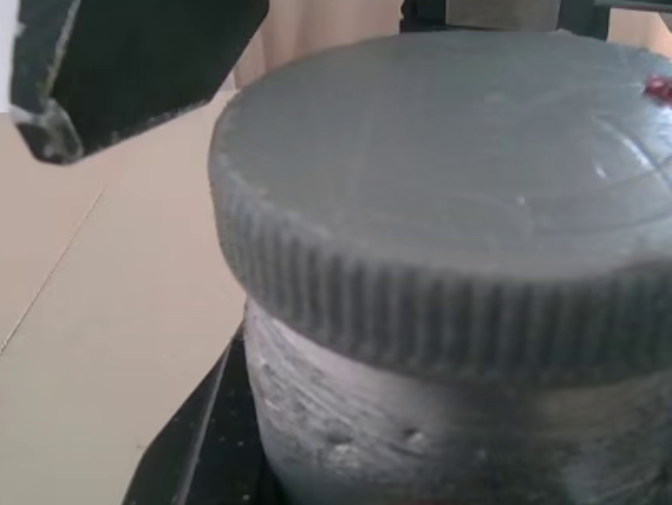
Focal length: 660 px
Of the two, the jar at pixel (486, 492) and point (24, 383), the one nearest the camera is the jar at pixel (486, 492).
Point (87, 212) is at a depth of 50.9 centimeters.
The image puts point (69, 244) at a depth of 46.9 centimeters.
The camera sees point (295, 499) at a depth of 6.2 centimeters.
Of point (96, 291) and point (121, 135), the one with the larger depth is point (96, 291).
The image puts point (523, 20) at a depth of 10.0 centimeters.
